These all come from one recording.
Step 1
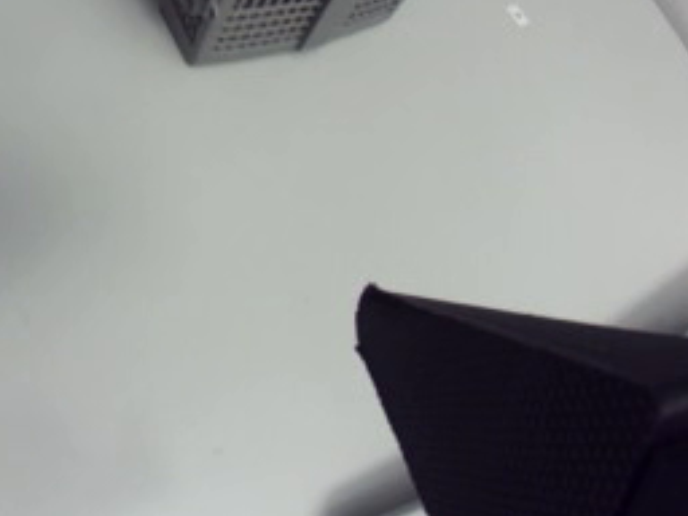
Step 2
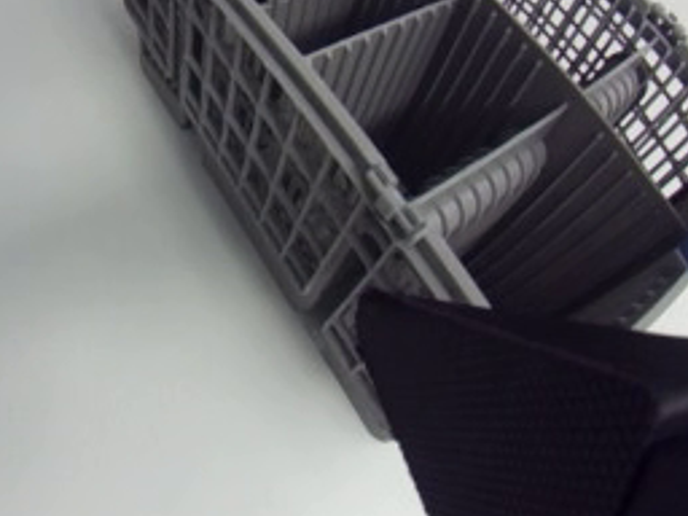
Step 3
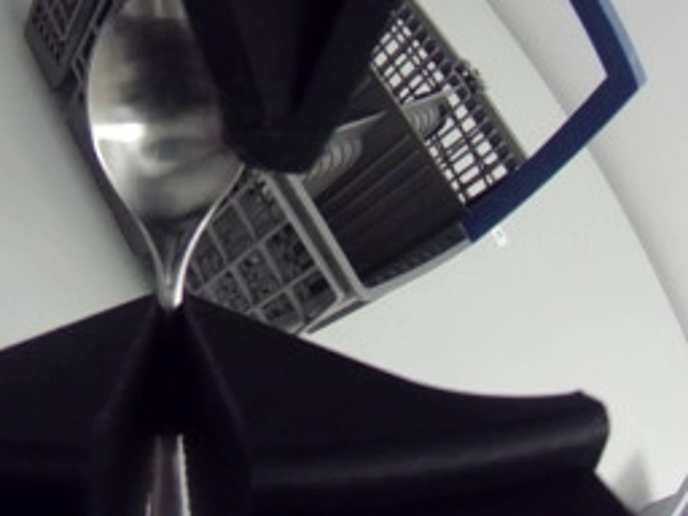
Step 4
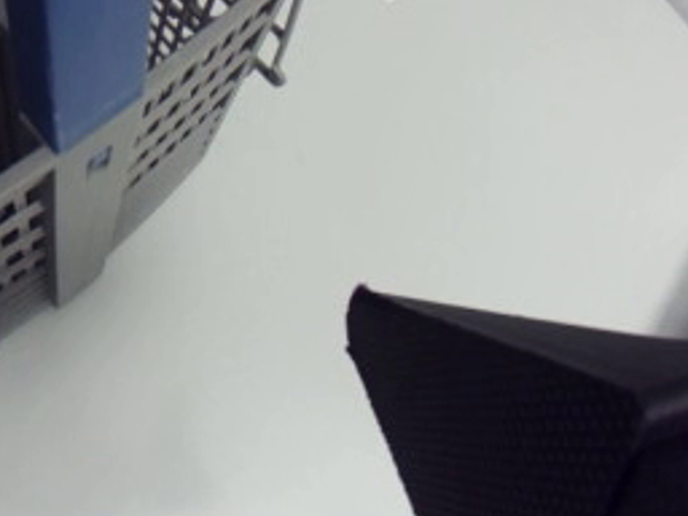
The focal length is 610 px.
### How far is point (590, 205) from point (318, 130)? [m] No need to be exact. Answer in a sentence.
Measured in 3D, the distance from point (590, 205) to point (318, 130) is 0.16 m.

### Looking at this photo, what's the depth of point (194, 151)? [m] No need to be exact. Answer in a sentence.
The z-distance from the camera to point (194, 151) is 0.19 m.

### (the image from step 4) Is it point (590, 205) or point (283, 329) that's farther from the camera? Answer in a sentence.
Of point (590, 205) and point (283, 329), the one with the larger depth is point (590, 205).

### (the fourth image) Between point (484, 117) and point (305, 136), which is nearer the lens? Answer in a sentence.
Looking at point (305, 136) and point (484, 117), the camera sits closer to point (305, 136).

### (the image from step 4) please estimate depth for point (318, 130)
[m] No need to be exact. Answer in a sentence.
In camera coordinates, point (318, 130) has a depth of 0.25 m.

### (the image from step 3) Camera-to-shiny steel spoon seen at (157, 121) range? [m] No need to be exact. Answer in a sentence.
In camera coordinates, the shiny steel spoon seen at (157, 121) has a depth of 0.10 m.

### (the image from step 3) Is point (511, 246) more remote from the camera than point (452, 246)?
Yep.

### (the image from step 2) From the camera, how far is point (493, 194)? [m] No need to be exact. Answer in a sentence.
The camera is separated from point (493, 194) by 0.18 m.

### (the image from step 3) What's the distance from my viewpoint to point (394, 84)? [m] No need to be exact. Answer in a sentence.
Measured from the camera, point (394, 84) is 0.33 m away.

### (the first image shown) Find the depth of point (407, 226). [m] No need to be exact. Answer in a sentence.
Judging by eye, point (407, 226) is 0.32 m from the camera.

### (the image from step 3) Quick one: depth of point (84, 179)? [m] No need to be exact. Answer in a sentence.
The depth of point (84, 179) is 0.27 m.

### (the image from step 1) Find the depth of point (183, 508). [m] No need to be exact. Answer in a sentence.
The z-distance from the camera to point (183, 508) is 0.24 m.

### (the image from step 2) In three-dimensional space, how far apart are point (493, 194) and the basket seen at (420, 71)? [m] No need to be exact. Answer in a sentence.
From point (493, 194) to the basket seen at (420, 71) it is 0.07 m.

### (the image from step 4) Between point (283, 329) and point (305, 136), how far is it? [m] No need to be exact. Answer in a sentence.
Measured point to point, point (305, 136) and point (283, 329) are 0.08 m apart.

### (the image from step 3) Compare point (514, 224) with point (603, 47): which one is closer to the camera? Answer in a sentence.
Between point (514, 224) and point (603, 47), the one closer to the camera is point (603, 47).

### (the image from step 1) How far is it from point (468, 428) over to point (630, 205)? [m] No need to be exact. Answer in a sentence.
The actual distance between point (468, 428) and point (630, 205) is close to 0.40 m.

